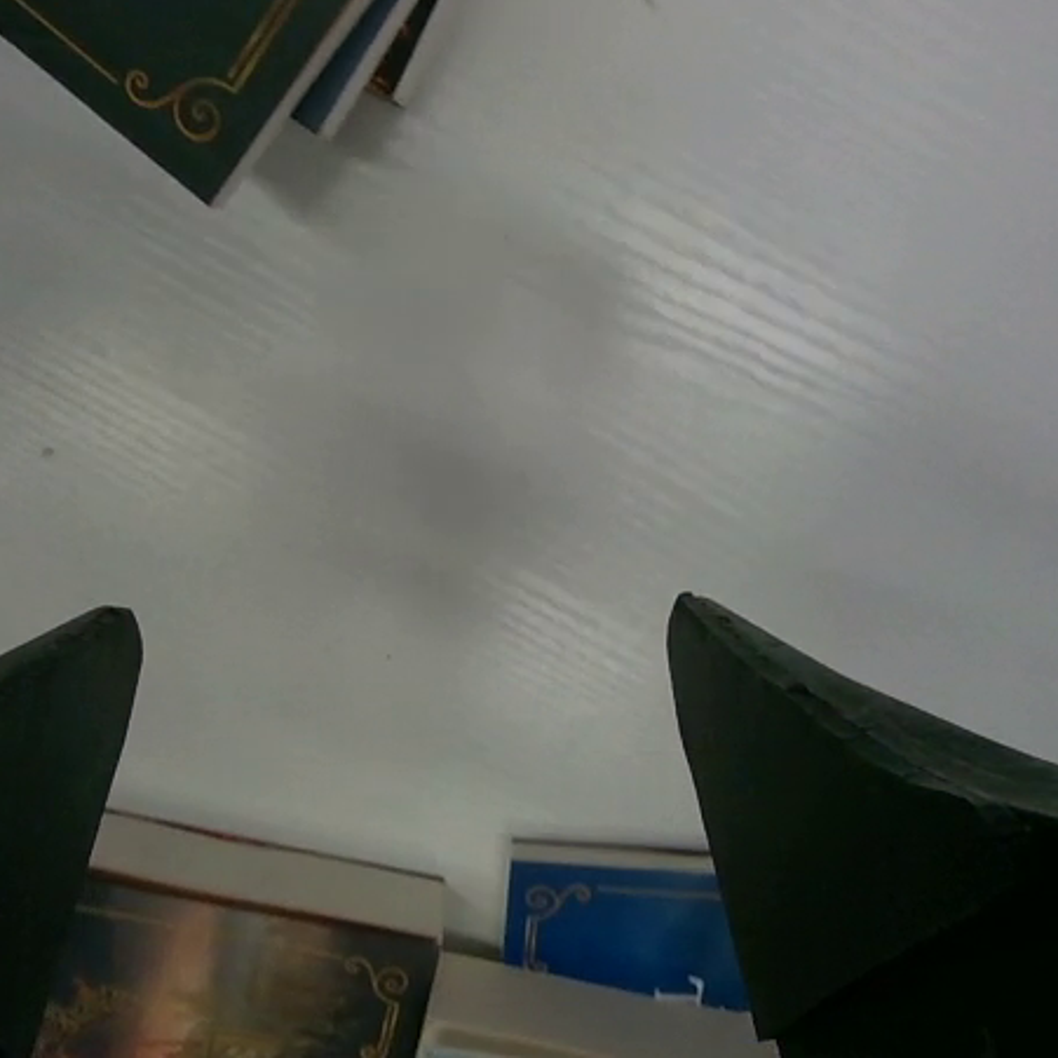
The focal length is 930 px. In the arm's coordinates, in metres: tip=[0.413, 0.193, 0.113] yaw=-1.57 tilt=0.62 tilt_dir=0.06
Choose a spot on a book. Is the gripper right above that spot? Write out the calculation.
Book: at (629, 918)
Where the gripper would land: (427, 498)
Offset right in the picture ~ 0.055 m
Offset up in the picture ~ -0.117 m
Picture right, in the arm's axes = (cos(yaw), sin(yaw)) = (cos(-1.57), sin(-1.57)) = (0.001, -1.000)
Picture up, in the arm's axes = (-sin(yaw), cos(yaw)) = (1.000, 0.001)
Move = offset right * picture right + offset up * picture up = 0.055 * (0.001, -1.000) + (-0.117) * (1.000, 0.001) = (-0.117, -0.055) m
New position = tip + move = (0.413, 0.193) + (-0.117, -0.055) = (0.296, 0.138) m
Length of the move = sqrt((-0.117)**2 + (-0.055)**2) = 0.129 m
Lined up (within 0.02 m)? 0.129 >= 0.02, so no
